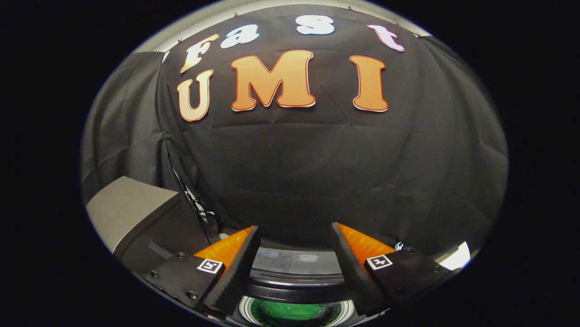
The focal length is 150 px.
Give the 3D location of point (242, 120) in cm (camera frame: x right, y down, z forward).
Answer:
(-24.8, -26.9, 64.2)

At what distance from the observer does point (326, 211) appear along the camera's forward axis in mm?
755

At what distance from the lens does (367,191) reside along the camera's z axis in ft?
2.185

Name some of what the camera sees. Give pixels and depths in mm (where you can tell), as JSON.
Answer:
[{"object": "washing machine", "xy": [294, 287]}, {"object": "grey panel", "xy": [290, 261]}, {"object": "green garment", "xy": [294, 313]}, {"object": "black cloth wall", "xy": [316, 173], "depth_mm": 675}, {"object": "grey box-like cabinet", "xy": [124, 211]}]

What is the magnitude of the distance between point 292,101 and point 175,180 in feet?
3.300

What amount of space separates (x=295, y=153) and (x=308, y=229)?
0.539 meters

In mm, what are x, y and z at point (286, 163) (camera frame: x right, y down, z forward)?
(-35, -33, 687)

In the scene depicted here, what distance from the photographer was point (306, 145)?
2.086ft

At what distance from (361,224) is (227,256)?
866mm

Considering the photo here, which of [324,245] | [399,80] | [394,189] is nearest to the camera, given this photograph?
[399,80]

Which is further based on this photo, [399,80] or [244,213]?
[244,213]

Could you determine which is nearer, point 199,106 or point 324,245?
point 199,106

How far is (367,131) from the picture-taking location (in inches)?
22.13

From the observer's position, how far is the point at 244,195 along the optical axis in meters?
0.835

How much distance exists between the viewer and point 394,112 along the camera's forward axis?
50.1 centimetres

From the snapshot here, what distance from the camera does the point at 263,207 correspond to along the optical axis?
32.97 inches

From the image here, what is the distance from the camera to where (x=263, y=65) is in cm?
51.1

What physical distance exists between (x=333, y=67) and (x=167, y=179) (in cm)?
132.5
